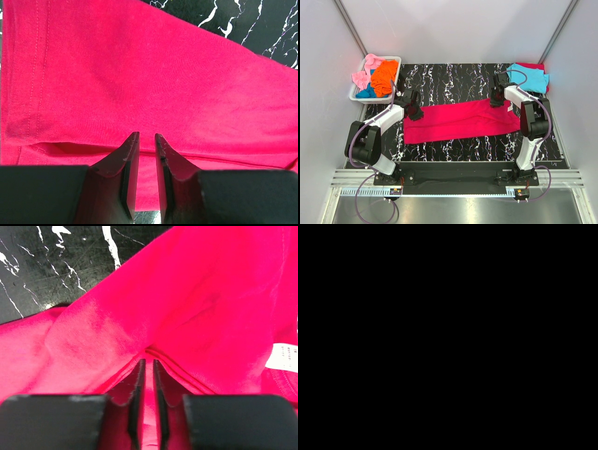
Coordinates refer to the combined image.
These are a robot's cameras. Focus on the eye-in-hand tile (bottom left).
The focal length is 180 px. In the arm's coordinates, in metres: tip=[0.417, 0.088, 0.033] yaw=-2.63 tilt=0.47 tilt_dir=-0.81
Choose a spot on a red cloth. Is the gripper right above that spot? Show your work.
Red cloth: at (195, 296)
Going straight down, the gripper lands at: (149, 360)
Gap right in the picture: about 0.033 m
Gap up in the picture: about 0.053 m
Picture right, in the arm's axes = (cos(yaw), sin(yaw)) = (cos(-2.63), sin(-2.63)) = (-0.872, -0.490)
Picture up, in the arm's axes = (-sin(yaw), cos(yaw)) = (0.490, -0.872)
Move = gap right * picture right + gap up * picture up = 0.033 * (-0.872, -0.490) + 0.053 * (0.490, -0.872) = (-0.003, -0.062) m
Goal = tip + move = (0.417, 0.088) + (-0.003, -0.062) = (0.414, 0.026) m
Distance to move = sqrt((-0.003)^2 + (-0.062)^2) = 0.062 m
Lined up (within 0.02 m)? 0.062 >= 0.02, so no
